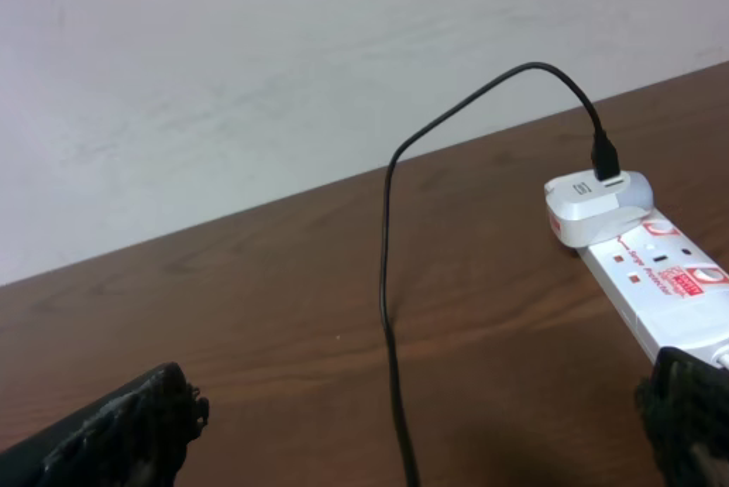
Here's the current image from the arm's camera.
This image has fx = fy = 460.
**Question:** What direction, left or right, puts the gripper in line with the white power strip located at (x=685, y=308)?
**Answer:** right

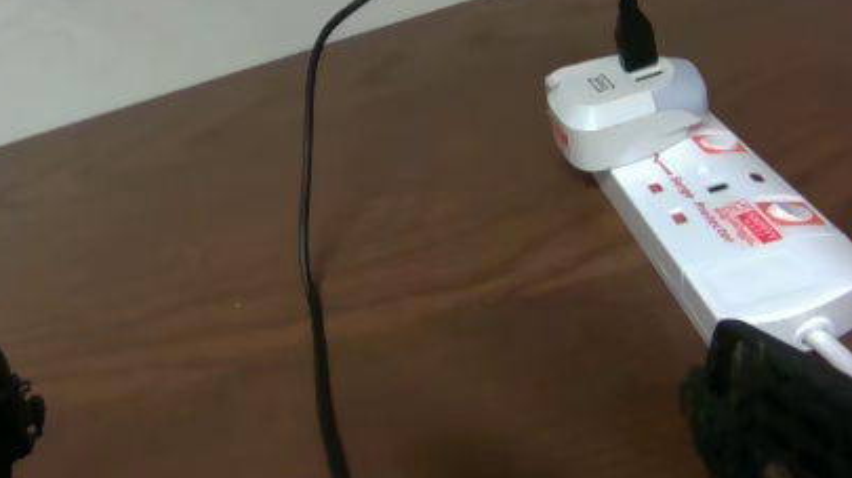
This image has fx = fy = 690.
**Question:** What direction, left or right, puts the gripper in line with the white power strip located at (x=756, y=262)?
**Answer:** right

